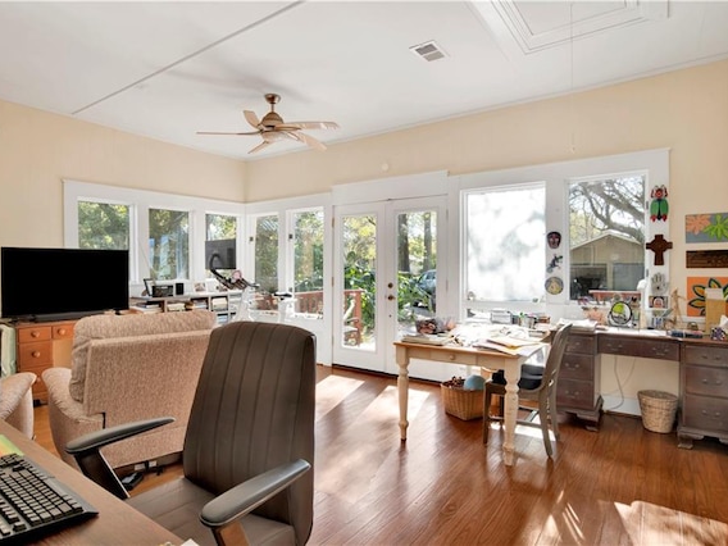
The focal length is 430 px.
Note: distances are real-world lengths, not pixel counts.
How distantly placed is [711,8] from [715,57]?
82cm

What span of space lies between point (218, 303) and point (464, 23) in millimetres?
4457

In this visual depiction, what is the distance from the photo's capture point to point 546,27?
10.1 feet

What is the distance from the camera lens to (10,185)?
4.15 meters

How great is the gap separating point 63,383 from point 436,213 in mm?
3751

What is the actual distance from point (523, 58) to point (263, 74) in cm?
214

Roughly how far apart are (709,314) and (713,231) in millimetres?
670

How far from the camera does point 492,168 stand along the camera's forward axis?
452cm

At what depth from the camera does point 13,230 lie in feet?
13.8

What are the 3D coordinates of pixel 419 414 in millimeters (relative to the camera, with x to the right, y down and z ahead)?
(487, 1249, 3845)

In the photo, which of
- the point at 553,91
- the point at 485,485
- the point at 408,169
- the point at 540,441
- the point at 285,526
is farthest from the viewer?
the point at 408,169

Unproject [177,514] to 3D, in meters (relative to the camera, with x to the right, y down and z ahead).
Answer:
(-0.59, 0.76, 1.34)

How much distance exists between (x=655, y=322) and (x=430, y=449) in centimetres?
220

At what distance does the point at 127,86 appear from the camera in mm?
3917

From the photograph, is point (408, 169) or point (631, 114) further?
point (408, 169)

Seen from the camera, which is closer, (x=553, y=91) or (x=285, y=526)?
(x=285, y=526)

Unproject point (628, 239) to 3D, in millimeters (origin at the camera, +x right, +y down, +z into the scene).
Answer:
(2351, -303, 3955)

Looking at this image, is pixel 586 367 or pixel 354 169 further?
pixel 354 169

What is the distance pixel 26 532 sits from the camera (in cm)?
85

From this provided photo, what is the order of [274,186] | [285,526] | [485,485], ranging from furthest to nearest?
[274,186]
[485,485]
[285,526]

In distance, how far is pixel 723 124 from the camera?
3504 millimetres

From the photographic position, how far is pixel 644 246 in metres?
3.88

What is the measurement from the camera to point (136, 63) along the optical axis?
347 centimetres
